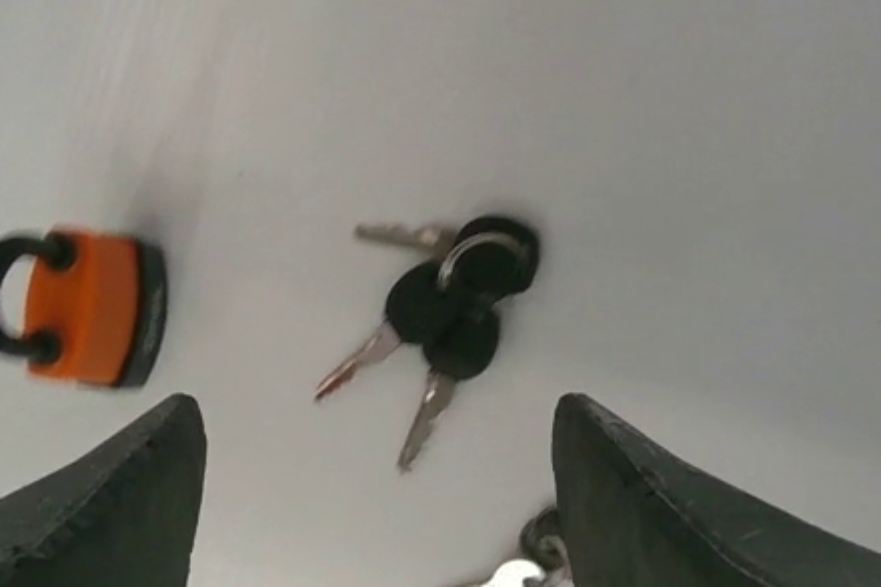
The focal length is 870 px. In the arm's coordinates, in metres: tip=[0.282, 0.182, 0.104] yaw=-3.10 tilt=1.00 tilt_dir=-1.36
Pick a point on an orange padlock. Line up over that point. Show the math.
Orange padlock: at (87, 341)
Where the gripper would land: (466, 407)
Error right in the picture ≈ -0.097 m
Error up in the picture ≈ 0.018 m
Picture right, in the arm's axes = (cos(yaw), sin(yaw)) = (cos(-3.10), sin(-3.10)) = (-0.999, -0.042)
Picture up, in the arm's axes = (-sin(yaw), cos(yaw)) = (0.042, -0.999)
Move = error right * picture right + error up * picture up = -0.097 * (-0.999, -0.042) + 0.018 * (0.042, -0.999) = (0.098, -0.014) m
New position = tip + move = (0.282, 0.182) + (0.098, -0.014) = (0.380, 0.168) m
Length of the move = sqrt(0.098^2 + (-0.014)^2) = 0.099 m
Lined up to begin with (within 0.02 m)? 0.099 >= 0.02, so no
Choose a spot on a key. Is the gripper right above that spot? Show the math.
Key: at (423, 309)
Where the gripper would land: (466, 407)
Error right in the picture ≈ -0.011 m
Error up in the picture ≈ 0.026 m
Picture right, in the arm's axes = (cos(yaw), sin(yaw)) = (cos(-3.10), sin(-3.10)) = (-0.999, -0.042)
Picture up, in the arm's axes = (-sin(yaw), cos(yaw)) = (0.042, -0.999)
Move = error right * picture right + error up * picture up = -0.011 * (-0.999, -0.042) + 0.026 * (0.042, -0.999) = (0.012, -0.026) m
New position = tip + move = (0.282, 0.182) + (0.012, -0.026) = (0.294, 0.156) m
Length of the move = sqrt(0.012^2 + (-0.026)^2) = 0.029 m
Lined up (within 0.02 m)? 0.029 >= 0.02, so no
